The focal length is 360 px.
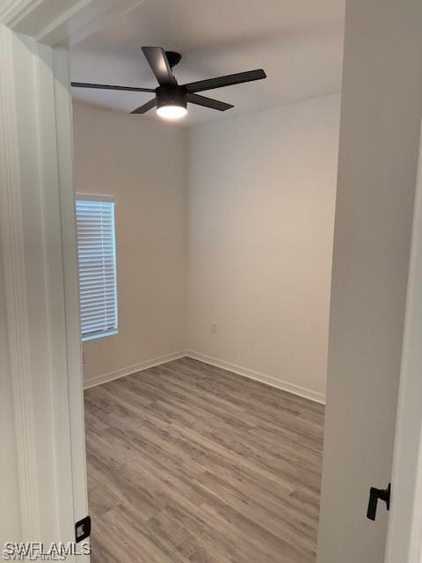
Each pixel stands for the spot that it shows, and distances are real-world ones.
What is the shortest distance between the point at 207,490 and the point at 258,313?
1.98 meters

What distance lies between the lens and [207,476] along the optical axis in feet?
8.05

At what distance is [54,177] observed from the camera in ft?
2.66

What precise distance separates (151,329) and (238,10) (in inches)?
128

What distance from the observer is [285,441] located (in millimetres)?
2869

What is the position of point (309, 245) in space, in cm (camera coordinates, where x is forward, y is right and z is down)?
(346, 94, -34)

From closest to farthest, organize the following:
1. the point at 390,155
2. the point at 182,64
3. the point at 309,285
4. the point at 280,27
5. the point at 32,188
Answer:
the point at 32,188 < the point at 390,155 < the point at 280,27 < the point at 182,64 < the point at 309,285

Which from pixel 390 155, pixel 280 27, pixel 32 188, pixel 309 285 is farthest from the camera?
pixel 309 285

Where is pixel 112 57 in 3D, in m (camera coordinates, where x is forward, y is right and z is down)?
(2.47, -0.67, -1.53)

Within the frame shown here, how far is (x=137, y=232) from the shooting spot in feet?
13.3

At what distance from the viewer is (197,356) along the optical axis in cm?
465

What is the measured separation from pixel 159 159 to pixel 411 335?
4083 mm

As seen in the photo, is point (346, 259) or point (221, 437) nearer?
point (346, 259)

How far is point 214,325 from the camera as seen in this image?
14.5 ft

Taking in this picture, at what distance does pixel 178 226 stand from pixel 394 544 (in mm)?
4162

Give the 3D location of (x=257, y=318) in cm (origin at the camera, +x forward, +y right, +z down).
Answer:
(396, 50, 40)

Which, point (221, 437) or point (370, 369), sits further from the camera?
point (221, 437)

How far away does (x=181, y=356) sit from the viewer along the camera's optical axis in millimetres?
4707

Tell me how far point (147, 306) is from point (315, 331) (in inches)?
75.5

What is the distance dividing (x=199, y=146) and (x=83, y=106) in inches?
53.8

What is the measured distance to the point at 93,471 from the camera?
2.48 m

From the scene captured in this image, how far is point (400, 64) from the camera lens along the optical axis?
1.02 m

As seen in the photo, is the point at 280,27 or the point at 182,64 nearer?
the point at 280,27
